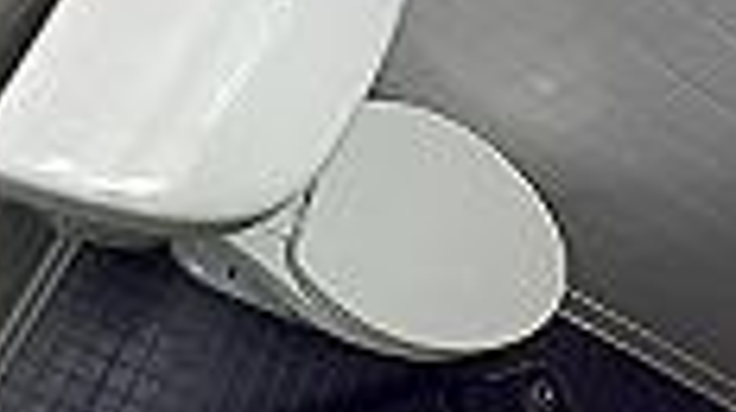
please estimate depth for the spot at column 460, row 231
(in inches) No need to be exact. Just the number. 33
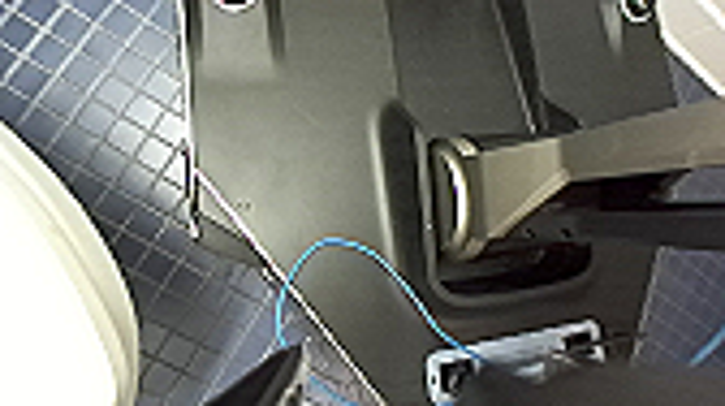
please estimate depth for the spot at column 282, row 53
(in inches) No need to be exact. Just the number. 16
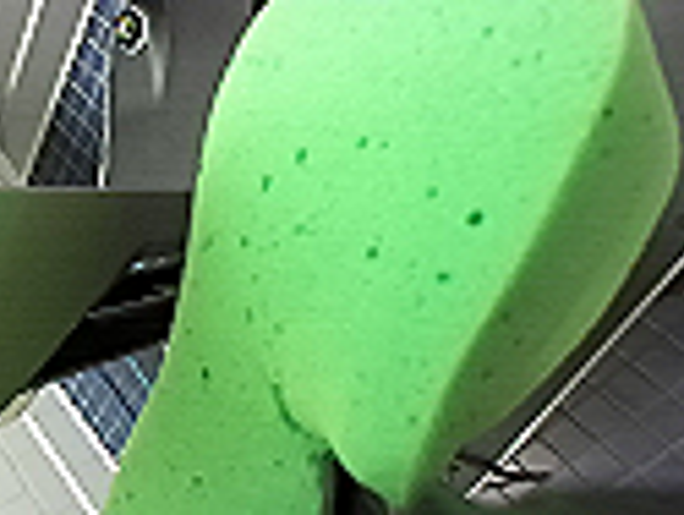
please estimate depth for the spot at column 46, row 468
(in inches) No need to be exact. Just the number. 39
